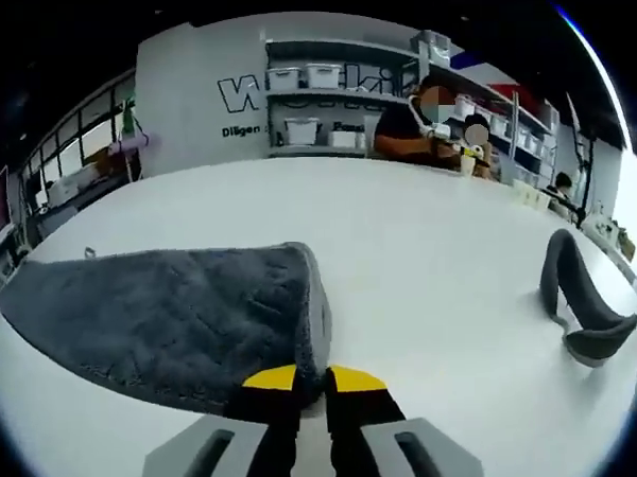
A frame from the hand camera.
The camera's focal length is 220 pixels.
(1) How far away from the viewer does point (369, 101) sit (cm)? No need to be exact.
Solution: ~226 centimetres.
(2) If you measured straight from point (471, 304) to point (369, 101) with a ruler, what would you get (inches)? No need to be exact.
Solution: ~108 inches.
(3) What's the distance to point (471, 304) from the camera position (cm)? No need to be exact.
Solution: ~17 centimetres.
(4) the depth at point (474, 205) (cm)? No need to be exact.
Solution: ~45 centimetres.
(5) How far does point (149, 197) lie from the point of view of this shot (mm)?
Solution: ~504 millimetres.
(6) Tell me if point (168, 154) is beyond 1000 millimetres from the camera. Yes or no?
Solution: Yes.
